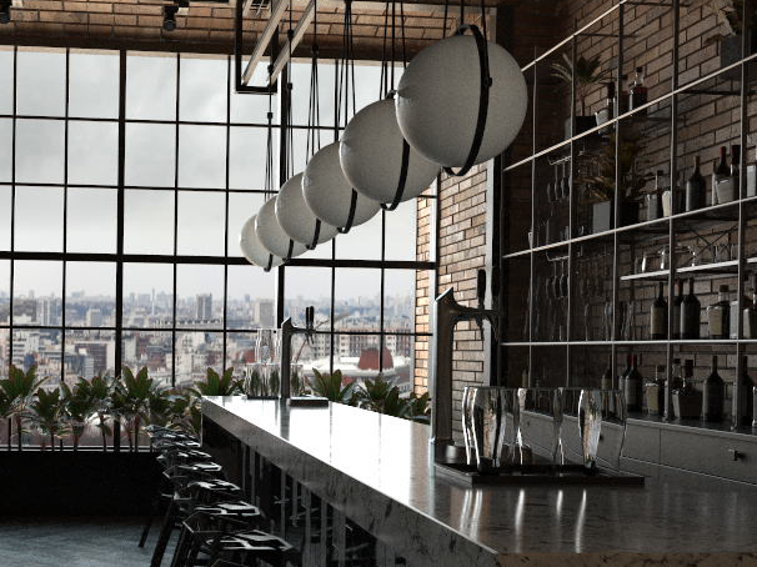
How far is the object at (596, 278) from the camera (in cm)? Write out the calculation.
Endpoints: (598, 257), (596, 295)
Actual span ~ 22.3 cm
Span in the image = sqrt((598 - 596)**2 + (295 - 257)**2) = 38 px
Focal length ~ 1110 px
Depth = focal length * actual span / span in the image = 1110 * 22.3 / 38 = 651.4 cm
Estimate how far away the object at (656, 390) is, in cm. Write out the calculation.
Endpoints: (655, 364), (653, 416)
Actual span ~ 25.3 cm
Span in the image = sqrt((655 - 653)**2 + (416 - 364)**2) = 52 px
Depth = focal length * actual span / span in the image = 1110 * 25.3 / 52 = 540.1 cm
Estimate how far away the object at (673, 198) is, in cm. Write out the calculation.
Endpoints: (675, 182), (675, 214)
Actual span ~ 15.9 cm
Span in the image = 214 - 182 = 32 px
Depth = focal length * actual span / span in the image = 1110 * 15.9 / 32 = 551.5 cm
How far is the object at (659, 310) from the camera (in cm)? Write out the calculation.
Endpoints: (660, 282), (660, 339)
Actual span ~ 28.4 cm
Span in the image = 339 - 282 = 57 px
Depth = focal length * actual span / span in the image = 1110 * 28.4 / 57 = 553.1 cm
